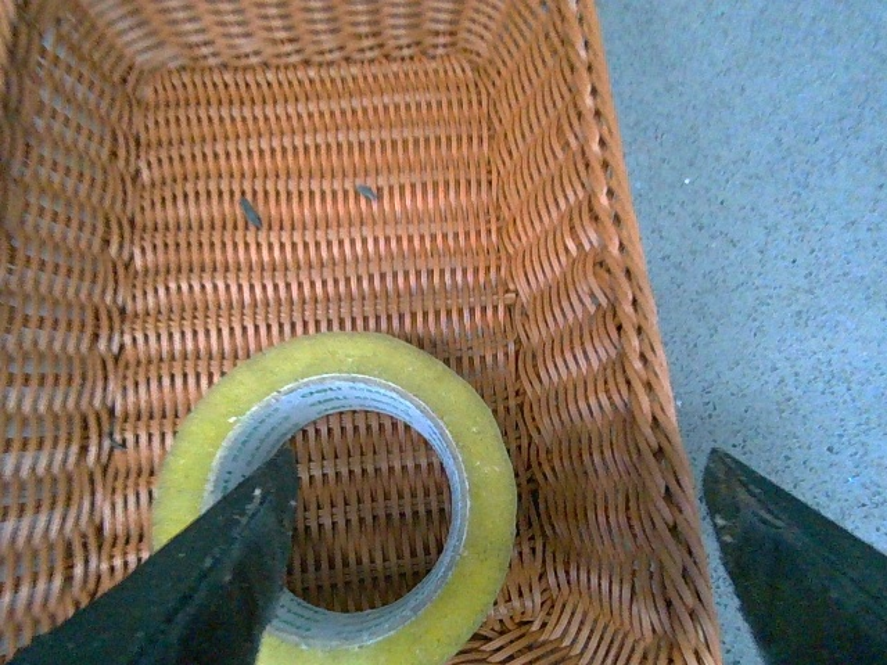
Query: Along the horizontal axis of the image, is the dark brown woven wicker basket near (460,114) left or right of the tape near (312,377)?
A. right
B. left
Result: A. right
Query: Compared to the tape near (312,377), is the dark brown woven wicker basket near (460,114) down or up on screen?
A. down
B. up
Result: B. up
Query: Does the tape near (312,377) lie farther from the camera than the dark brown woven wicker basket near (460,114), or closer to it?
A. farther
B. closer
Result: B. closer
